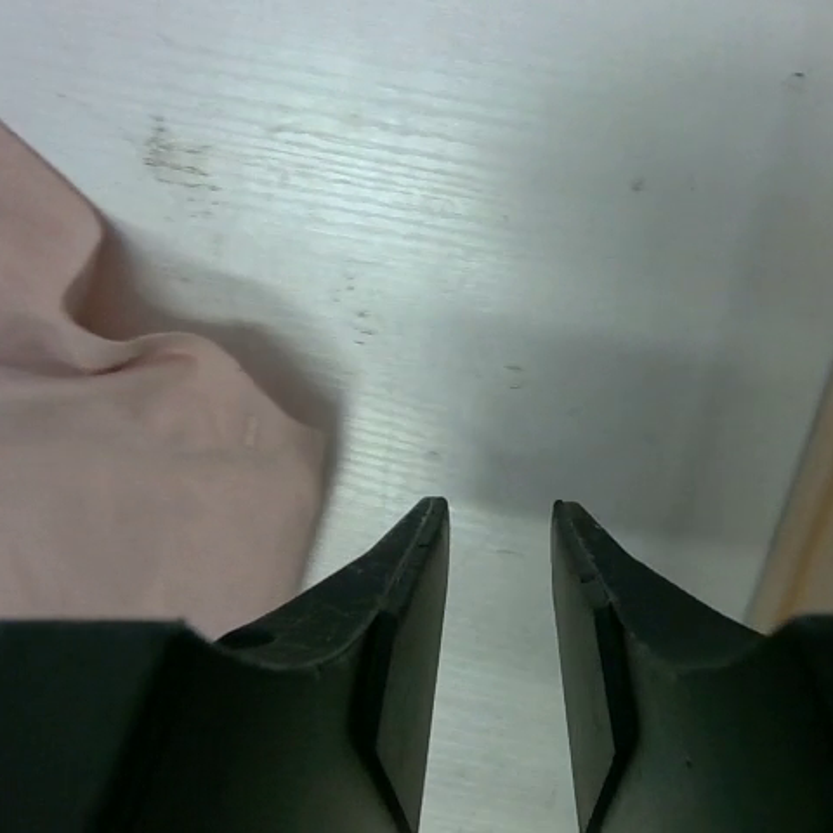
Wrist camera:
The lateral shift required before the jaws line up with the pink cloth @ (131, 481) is 9.7 centimetres to the left.
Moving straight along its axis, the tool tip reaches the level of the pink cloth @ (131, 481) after 2.2 centimetres.
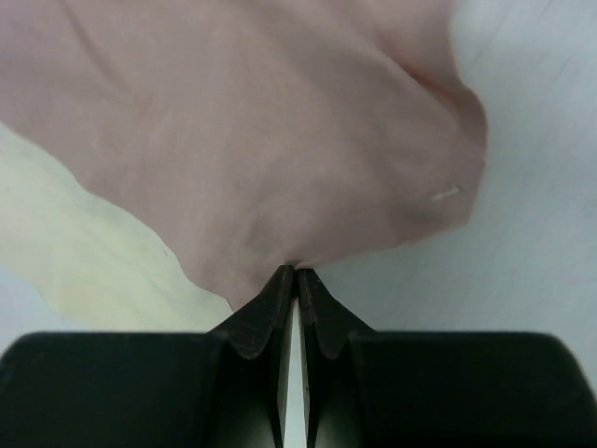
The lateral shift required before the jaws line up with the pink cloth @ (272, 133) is 0.5 centimetres to the left.
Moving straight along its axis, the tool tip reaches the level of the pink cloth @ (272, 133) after 2.4 centimetres.
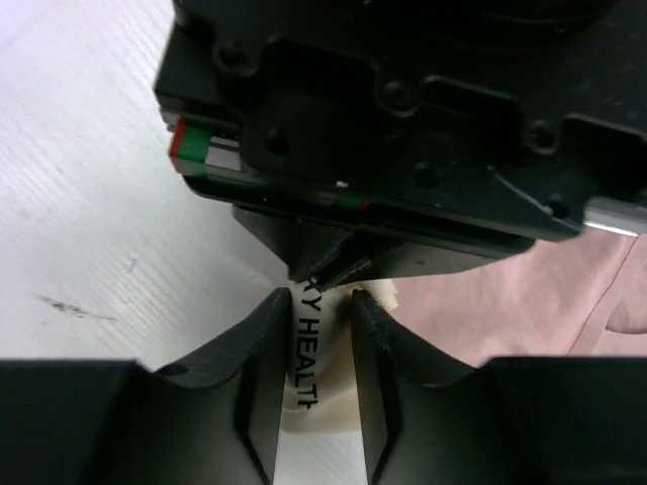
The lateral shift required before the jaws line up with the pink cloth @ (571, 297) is 13.8 centimetres to the right.
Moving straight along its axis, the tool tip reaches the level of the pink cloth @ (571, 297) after 3.2 centimetres.
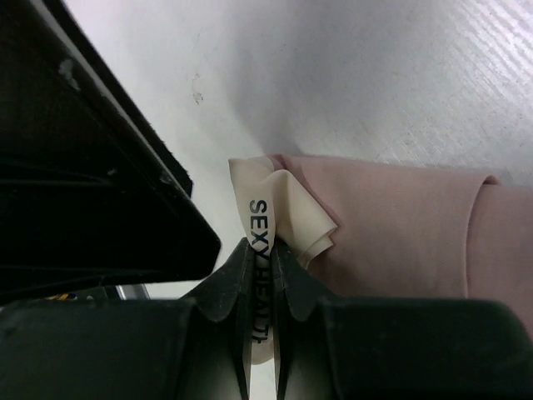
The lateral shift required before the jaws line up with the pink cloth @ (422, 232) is 5.8 centimetres to the right.
